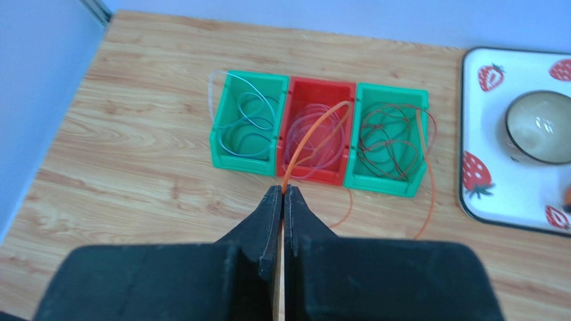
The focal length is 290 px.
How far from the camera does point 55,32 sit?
63.9cm

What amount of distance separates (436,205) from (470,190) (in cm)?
6.5

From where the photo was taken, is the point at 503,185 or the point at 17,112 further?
the point at 17,112

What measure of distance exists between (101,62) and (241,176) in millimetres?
461

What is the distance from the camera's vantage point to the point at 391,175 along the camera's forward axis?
20.78 inches

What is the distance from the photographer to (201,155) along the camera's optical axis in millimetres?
585

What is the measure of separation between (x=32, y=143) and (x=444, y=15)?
0.89 meters

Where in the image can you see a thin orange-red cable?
(313,127)

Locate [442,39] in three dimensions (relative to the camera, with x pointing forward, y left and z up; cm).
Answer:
(58.8, -33.2, 24.9)

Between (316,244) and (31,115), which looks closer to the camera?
(316,244)

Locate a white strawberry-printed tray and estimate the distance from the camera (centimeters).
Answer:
(489, 120), 54.1 centimeters

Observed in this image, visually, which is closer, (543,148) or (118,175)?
(543,148)

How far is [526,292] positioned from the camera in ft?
1.49

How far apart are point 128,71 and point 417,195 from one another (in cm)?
68.1

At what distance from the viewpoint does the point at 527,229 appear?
0.48 meters

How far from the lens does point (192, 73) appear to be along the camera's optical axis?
2.132ft

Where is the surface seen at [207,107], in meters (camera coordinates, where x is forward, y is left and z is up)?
(0.619, 0.161, 0.112)

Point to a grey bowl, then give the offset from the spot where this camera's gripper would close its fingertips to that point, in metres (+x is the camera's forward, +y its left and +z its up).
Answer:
(539, 127), offset (0.354, -0.457, 0.073)

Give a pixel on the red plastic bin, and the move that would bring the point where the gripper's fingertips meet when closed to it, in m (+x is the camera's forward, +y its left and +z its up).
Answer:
(315,175), offset (0.358, -0.059, -0.011)

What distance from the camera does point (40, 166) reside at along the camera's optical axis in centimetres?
61.8

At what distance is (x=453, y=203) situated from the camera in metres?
0.51
